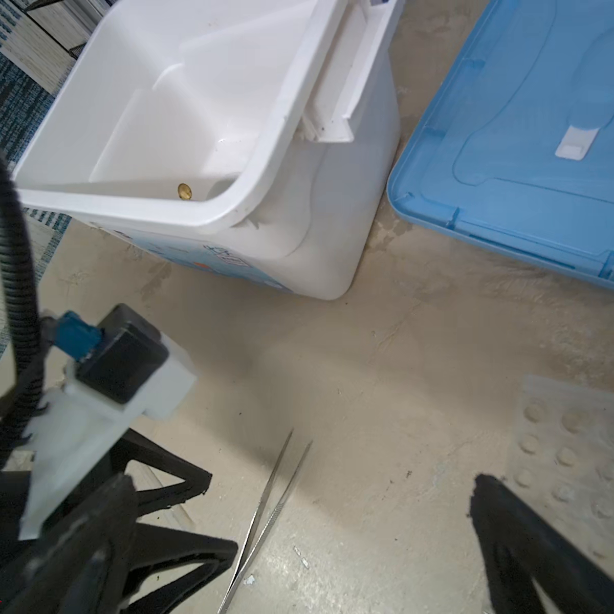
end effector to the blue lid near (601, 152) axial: 205 millimetres
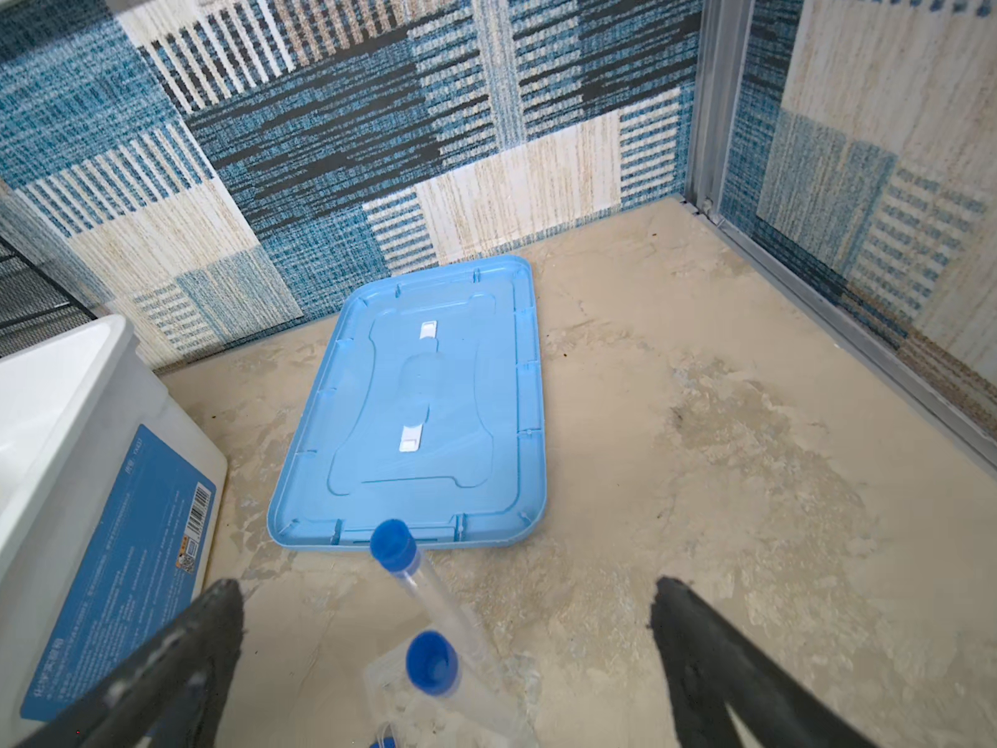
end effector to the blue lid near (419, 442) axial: 257 millimetres
